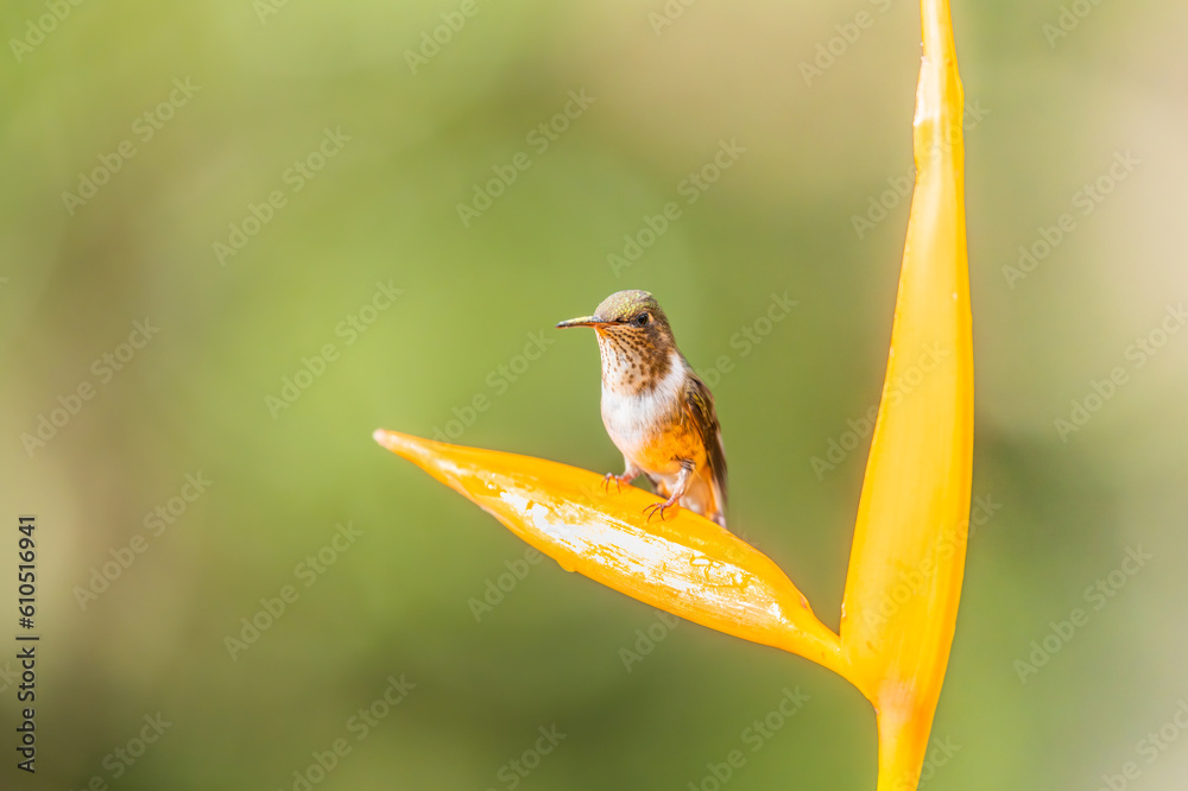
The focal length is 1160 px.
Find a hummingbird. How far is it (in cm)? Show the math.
Position in the image: (657, 407)
Endpoints: (612, 293), (724, 526)
Size in pixels = √((724 − 612)² + (526 − 293)²) = 259 px
Physical size ≈ 6.8 cm
Distance from the camera = focal length × physical size ÷ size in pixels = 1160 × 6.8 ÷ 259 = 30.5 cm
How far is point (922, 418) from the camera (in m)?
0.221
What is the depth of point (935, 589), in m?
0.220
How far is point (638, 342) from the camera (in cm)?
29.6
